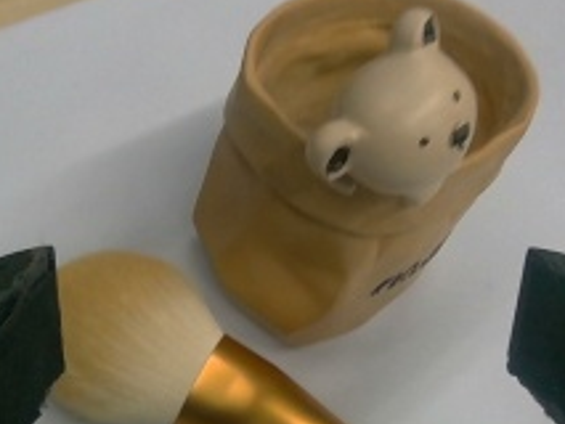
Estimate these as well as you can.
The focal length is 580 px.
What's the distance to the pot near (356, 208) from the camera position? Roughly is fine.
5 inches.
Give me the direct distance from the spot at pixel (179, 300) to the spot at pixel (531, 337). Roughly is fine.
4 inches.
The spot at pixel (531, 337) nearer to the lens than the spot at pixel (298, 215)?
Yes.
is the spot at pixel (86, 393) more distant from the lens than the spot at pixel (173, 261)
No.
In this picture, how far from the camera is the spot at pixel (179, 300)? Roughly is fine.
6 inches.
I want to know how far the spot at pixel (104, 284) is from the camera. Roughly is fine.
6 inches.
